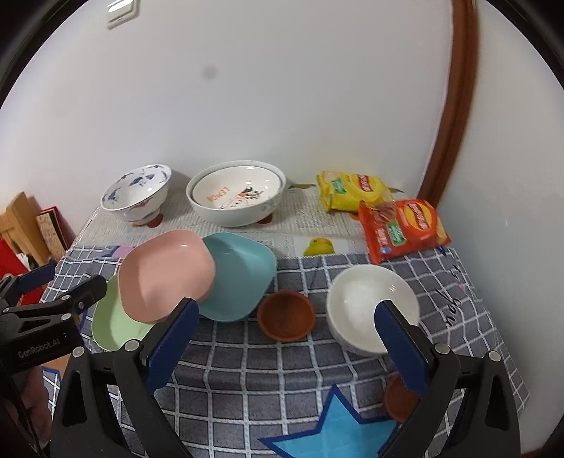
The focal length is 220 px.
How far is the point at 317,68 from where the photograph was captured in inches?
13.80

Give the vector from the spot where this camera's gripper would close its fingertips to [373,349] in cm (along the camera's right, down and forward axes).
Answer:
(9.3, 8.1, 7.0)

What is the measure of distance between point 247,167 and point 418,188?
20.32 inches

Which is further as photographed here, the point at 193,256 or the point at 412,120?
the point at 412,120

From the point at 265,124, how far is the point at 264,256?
300mm

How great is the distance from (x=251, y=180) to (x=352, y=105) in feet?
0.970

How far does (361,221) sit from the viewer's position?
38.5cm

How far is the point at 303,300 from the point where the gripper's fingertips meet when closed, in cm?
15.1

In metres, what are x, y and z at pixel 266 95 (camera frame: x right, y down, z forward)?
(-0.043, -0.309, 0.389)

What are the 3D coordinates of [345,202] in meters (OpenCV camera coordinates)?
(0.121, -0.078, 0.429)

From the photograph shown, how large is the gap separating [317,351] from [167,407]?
0.208 m

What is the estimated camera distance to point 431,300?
0.292 metres

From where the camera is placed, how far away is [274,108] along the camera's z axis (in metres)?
0.410

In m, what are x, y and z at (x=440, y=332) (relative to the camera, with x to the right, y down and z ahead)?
(0.230, 0.138, 0.242)

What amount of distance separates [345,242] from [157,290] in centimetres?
32.3

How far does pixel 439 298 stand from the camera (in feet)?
0.955

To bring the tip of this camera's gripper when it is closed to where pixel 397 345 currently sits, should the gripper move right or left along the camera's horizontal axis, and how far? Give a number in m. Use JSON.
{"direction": "right", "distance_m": 0.049}

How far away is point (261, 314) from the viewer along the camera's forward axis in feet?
0.846

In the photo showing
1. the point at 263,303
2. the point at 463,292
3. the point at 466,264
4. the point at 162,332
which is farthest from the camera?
the point at 466,264

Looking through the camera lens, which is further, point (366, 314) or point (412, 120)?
point (412, 120)

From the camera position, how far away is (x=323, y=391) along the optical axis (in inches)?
8.25

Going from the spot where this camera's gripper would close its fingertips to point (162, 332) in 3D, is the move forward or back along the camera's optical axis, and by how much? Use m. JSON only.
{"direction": "back", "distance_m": 0.054}

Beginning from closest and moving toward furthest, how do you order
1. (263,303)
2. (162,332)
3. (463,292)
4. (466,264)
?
1. (162,332)
2. (263,303)
3. (463,292)
4. (466,264)

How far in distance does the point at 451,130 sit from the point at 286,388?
66.8cm

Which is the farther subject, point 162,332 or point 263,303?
point 263,303

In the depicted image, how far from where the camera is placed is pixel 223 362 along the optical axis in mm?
226

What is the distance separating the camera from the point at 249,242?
13.49 inches
